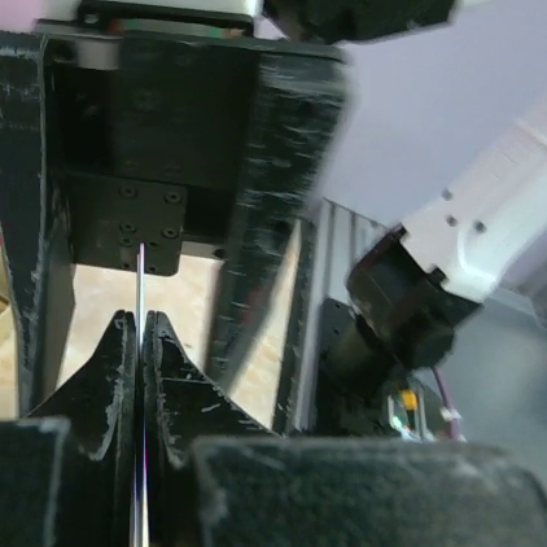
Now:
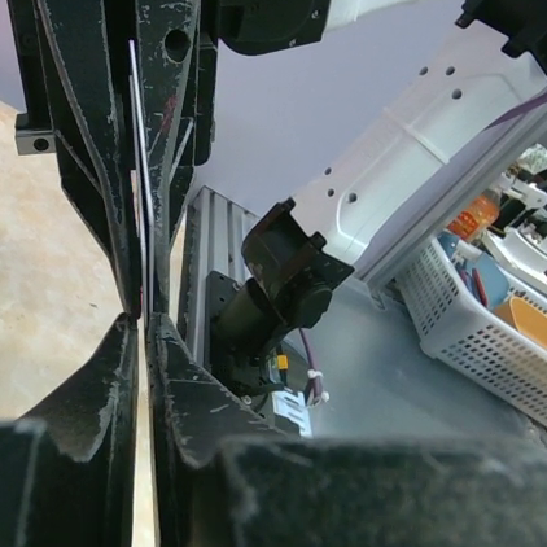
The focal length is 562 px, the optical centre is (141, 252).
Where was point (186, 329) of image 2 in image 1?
[294, 365]
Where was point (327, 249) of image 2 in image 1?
[448, 286]
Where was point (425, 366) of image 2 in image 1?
out of view
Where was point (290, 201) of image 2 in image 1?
[402, 230]
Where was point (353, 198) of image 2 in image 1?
[479, 228]
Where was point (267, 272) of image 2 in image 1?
[377, 311]
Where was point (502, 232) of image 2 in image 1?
out of view
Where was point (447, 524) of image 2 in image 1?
on the gripper
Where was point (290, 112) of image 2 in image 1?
[417, 110]
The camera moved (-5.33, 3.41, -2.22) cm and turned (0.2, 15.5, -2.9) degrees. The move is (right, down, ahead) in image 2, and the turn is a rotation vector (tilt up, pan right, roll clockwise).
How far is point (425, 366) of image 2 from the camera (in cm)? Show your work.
Same point in image 1: out of view, so can't triangulate
Depth by eye ~ 75.2 cm
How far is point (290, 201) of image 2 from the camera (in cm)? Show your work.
Same point in image 1: (402, 230)
Lens distortion: small
Corrected for the turn = (402, 230) rotated by (-0.2, -15.5, 2.9) degrees = (235, 242)
Shift in x = 235 - 290 = -55 px
Pixels from centre = 235 - 141 = 94 px
Depth = (focal length * move right - pixels from centre * move ahead) / shift = (562 * (-5.33) - 94 * (-2.22)) / (-55) = (-2995.46 - (-208.68)) / (-55) = -2786.78 / (-55) = 50.7 cm
